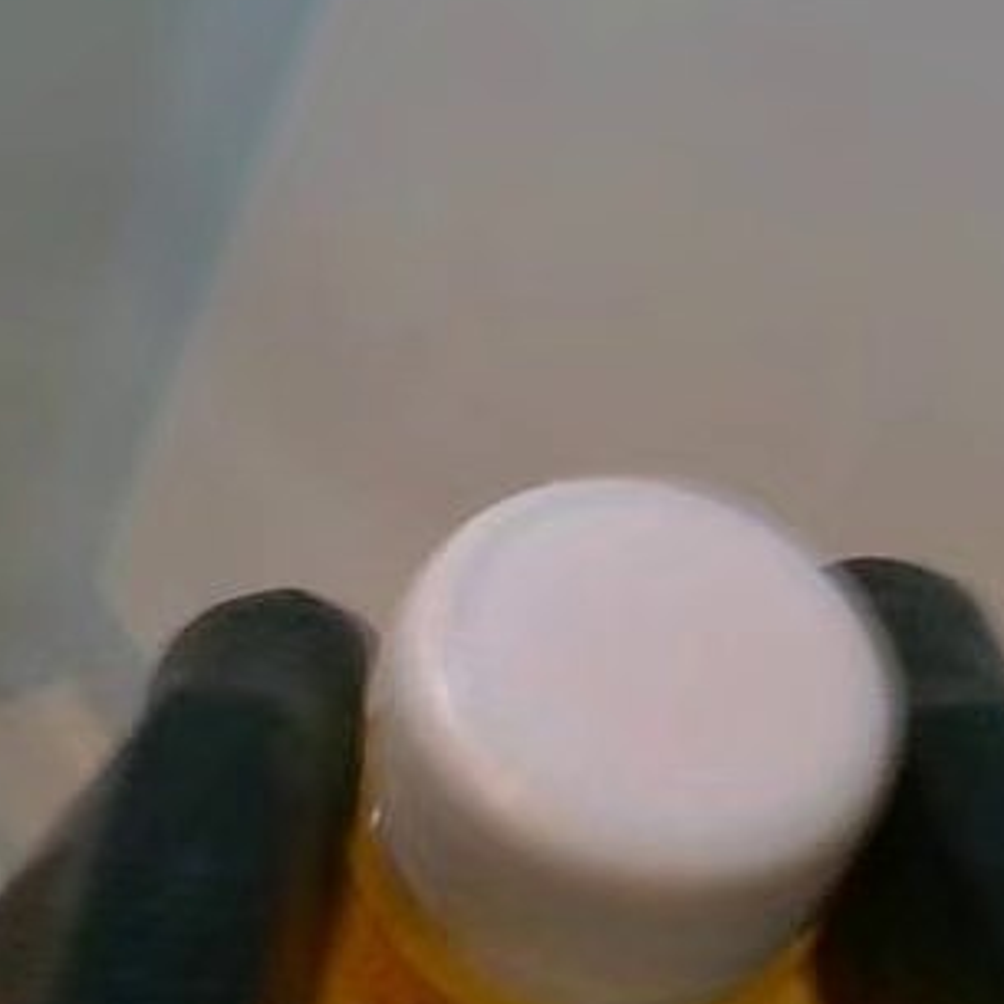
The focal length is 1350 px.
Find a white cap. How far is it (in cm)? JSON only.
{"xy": [633, 702], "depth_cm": 7.0}
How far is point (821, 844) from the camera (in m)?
0.068
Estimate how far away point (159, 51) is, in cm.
19.3
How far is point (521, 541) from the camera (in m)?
0.077
